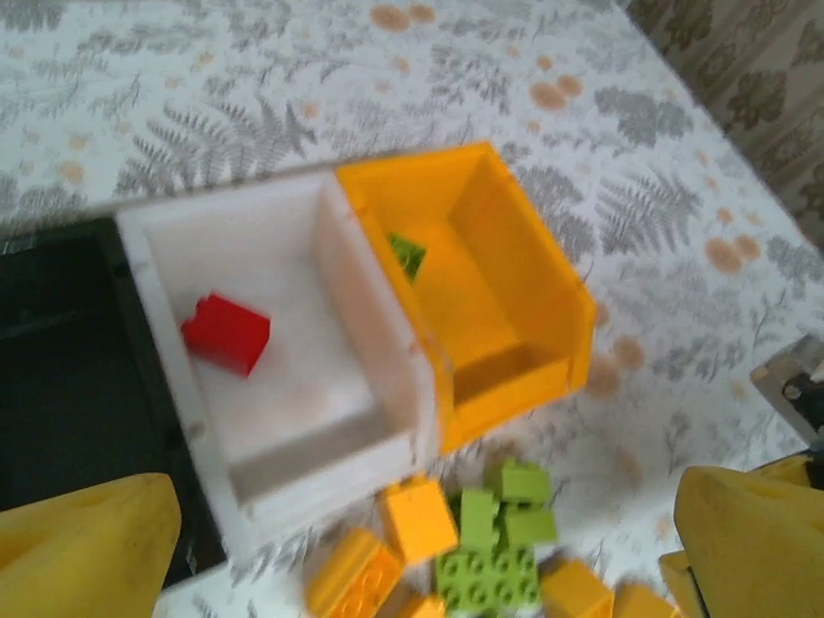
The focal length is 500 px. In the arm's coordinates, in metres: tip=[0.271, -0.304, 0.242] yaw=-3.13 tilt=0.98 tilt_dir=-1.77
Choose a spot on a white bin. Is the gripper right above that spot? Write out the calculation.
White bin: at (374, 335)
Going straight down, the gripper lands at: (311, 552)
Gap right in the image ≈ 0.021 m
Gap up in the image ≈ 0.114 m
Image right, in the arm's axes = (cos(yaw), sin(yaw)) = (cos(-3.13), sin(-3.13)) = (-1.000, -0.012)
Image up, in the arm's axes = (-sin(yaw), cos(yaw)) = (0.012, -1.000)
Move = gap right × image right + gap up × image up = 0.021 × (-1.000, -0.012) + 0.114 × (0.012, -1.000) = (-0.020, -0.114) m
New position = tip + move = (0.271, -0.304) + (-0.020, -0.114) = (0.251, -0.418) m
Distance to move = √((-0.020)² + (-0.114)²) = 0.116 m
Lined up (within 0.02 m)? 0.116 ≥ 0.02, so no
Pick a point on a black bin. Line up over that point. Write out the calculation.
Black bin: at (65, 348)
Going straight down, the gripper lands at: (311, 552)
Gap right in the image ≈ -0.153 m
Gap up in the image ≈ 0.107 m
Image right, in the arm's axes = (cos(yaw), sin(yaw)) = (cos(-3.13), sin(-3.13)) = (-1.000, -0.012)
Image up, in the arm's axes = (-sin(yaw), cos(yaw)) = (0.012, -1.000)
Move = gap right × image right + gap up × image up = -0.153 × (-1.000, -0.012) + 0.107 × (0.012, -1.000) = (0.154, -0.105) m
New position = tip + move = (0.271, -0.304) + (0.154, -0.105) = (0.425, -0.409) m
Distance to move = √(0.154² + (-0.105)²) = 0.186 m
Lined up already (within 0.02 m)? 0.186 ≥ 0.02, so no
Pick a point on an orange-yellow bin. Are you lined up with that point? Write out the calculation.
Orange-yellow bin: at (547, 303)
Going straight down, the gripper lands at: (311, 552)
Gap right in the image ≈ 0.139 m
Gap up in the image ≈ 0.149 m
Image right, in the arm's axes = (cos(yaw), sin(yaw)) = (cos(-3.13), sin(-3.13)) = (-1.000, -0.012)
Image up, in the arm's axes = (-sin(yaw), cos(yaw)) = (0.012, -1.000)
Move = gap right × image right + gap up × image up = 0.139 × (-1.000, -0.012) + 0.149 × (0.012, -1.000) = (-0.137, -0.151) m
New position = tip + move = (0.271, -0.304) + (-0.137, -0.151) = (0.134, -0.455) m
Distance to move = √((-0.137)² + (-0.151)²) = 0.204 m
Lined up (within 0.02 m)? 0.204 ≥ 0.02, so no
